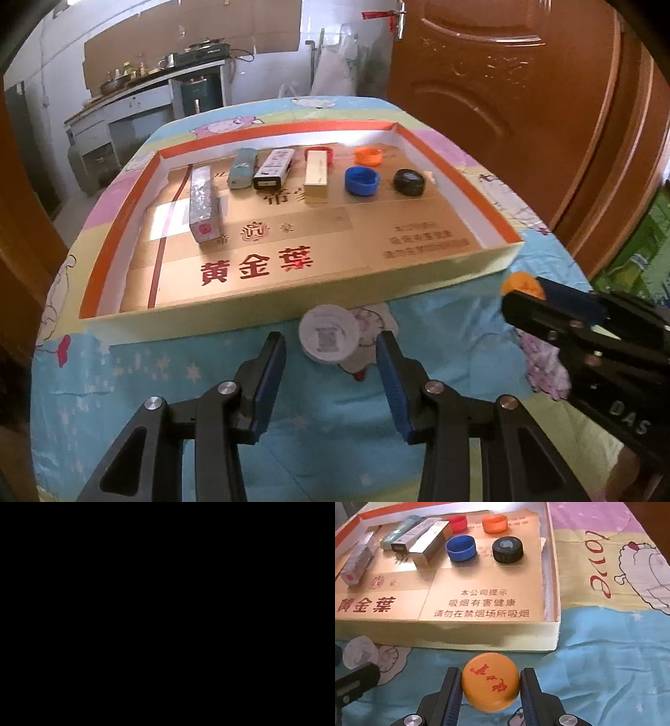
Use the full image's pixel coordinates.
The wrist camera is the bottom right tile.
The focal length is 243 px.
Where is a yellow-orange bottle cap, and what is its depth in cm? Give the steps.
Location: (490, 681)
Opposite edges: (488, 652), (492, 712)
Size in the image = sqrt((492 - 488)^2 + (712 - 652)^2) = 60 px
True size ≈ 3.1 cm
Depth = focal length * true size / size in the image = 243 * 3.1 / 60 = 12.6 cm
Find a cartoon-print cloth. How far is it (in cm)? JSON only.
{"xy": [634, 649], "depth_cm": 15.2}
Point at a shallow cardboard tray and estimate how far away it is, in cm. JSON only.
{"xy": [418, 635], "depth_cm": 16.5}
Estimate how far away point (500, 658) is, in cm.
12.3
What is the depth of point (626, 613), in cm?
17.5
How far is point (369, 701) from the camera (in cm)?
15.1
